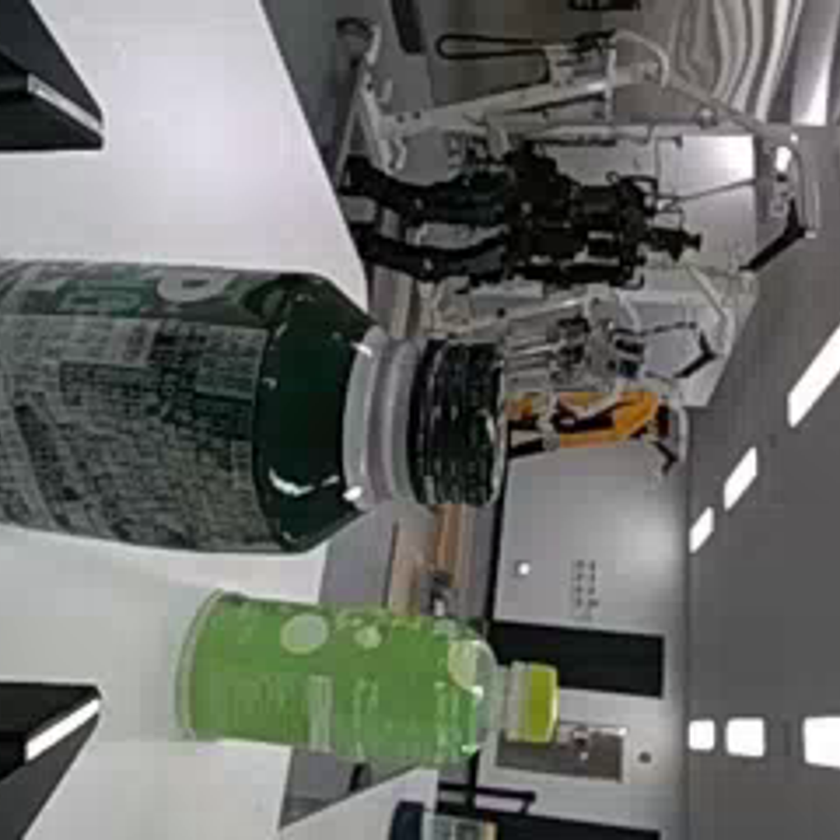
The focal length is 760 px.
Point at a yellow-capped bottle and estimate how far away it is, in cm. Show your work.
Position in the image: (334, 680)
Edge pixels: (184, 665), (553, 704)
Apparent span = sqrt((553 - 184)^2 + (704 - 665)^2) = 371 px
Physical span ≈ 14.8 cm
Depth = focal length * physical span / apparent span = 760 * 14.8 / 371 = 30.3 cm
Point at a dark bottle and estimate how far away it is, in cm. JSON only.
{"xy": [96, 404], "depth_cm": 15.7}
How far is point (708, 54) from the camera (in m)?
3.653
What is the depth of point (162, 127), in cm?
26.5
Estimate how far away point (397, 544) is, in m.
4.186
